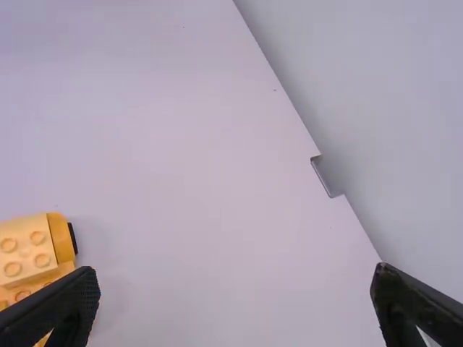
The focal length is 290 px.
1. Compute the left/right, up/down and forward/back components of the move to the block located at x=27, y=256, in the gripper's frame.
Left 136 mm; down 55 mm; forward 73 mm.
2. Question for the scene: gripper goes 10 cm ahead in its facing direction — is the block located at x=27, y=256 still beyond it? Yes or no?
No.
